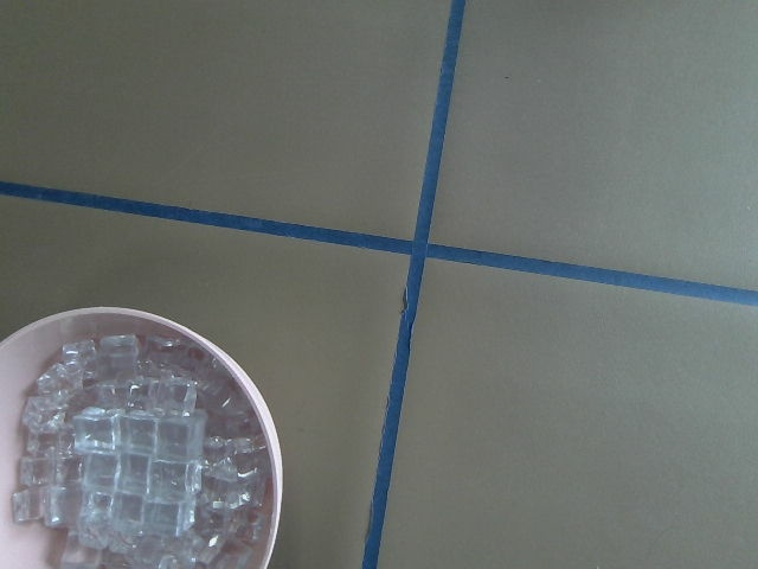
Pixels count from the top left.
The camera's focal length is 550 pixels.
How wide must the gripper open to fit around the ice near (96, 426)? Best guess: 2.7 cm.
